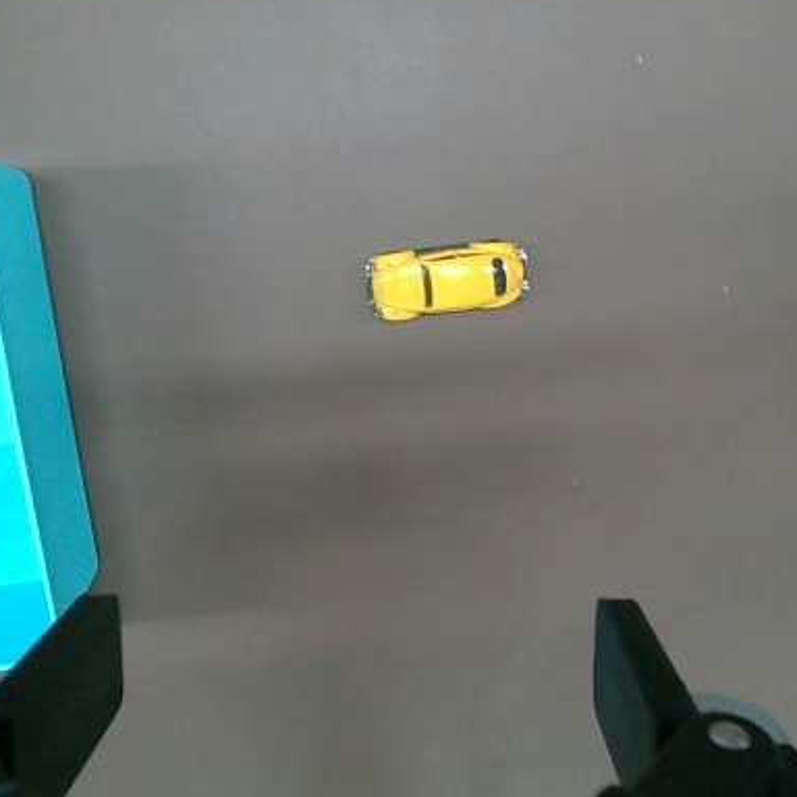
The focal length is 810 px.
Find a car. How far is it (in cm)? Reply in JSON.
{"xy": [449, 283], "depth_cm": 54.1}
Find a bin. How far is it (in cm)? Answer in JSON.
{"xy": [44, 405], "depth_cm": 52.1}
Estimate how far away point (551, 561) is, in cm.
61.3
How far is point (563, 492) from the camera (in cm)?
60.4
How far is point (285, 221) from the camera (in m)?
0.56
